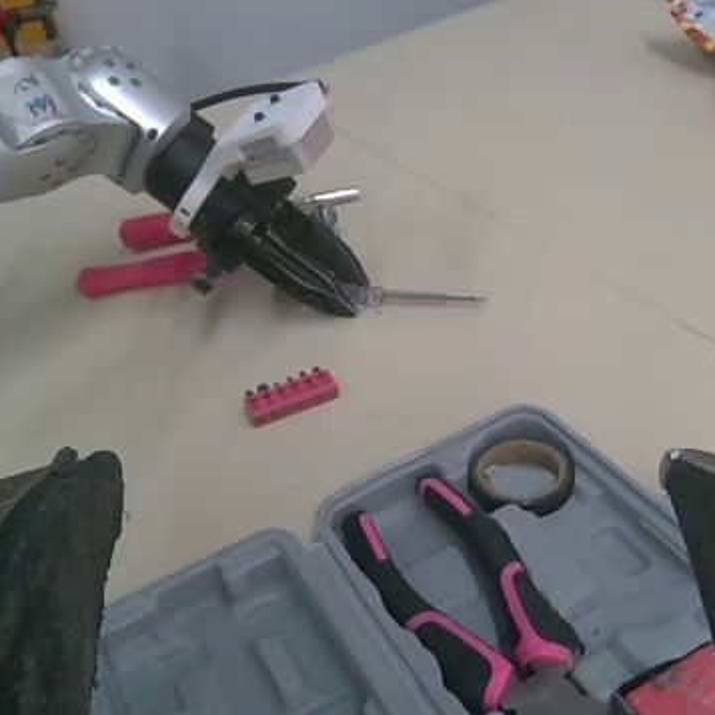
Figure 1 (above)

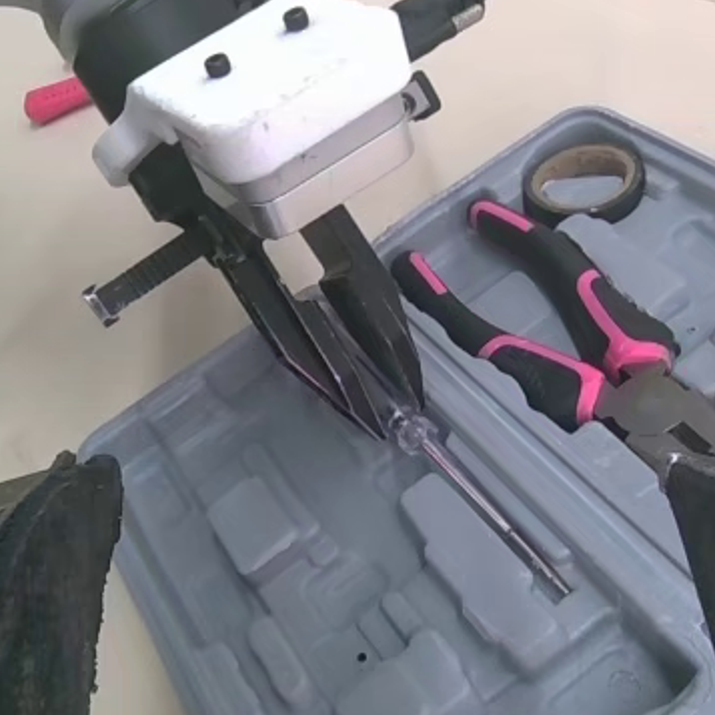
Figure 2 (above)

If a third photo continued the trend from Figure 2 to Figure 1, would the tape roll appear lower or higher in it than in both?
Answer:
lower
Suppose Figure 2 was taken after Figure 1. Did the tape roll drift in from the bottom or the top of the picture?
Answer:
the bottom
